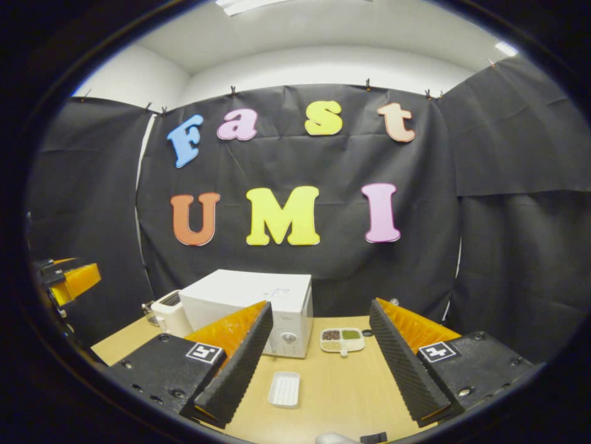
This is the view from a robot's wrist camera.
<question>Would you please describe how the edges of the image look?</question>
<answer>The edges are dark and rounded, with the curved distortion of a wide-angle lens.</answer>
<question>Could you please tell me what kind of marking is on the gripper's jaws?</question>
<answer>Each jaw has a square black-and-white marker on it.</answer>
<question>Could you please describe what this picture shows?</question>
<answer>A gripper is open over a wooden table holding a white box-shaped appliance and small white trays, with colorful letters spelling "Fast UMI" on a black curtain behind.</answer>
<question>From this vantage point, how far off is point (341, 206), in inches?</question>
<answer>35.1</answer>
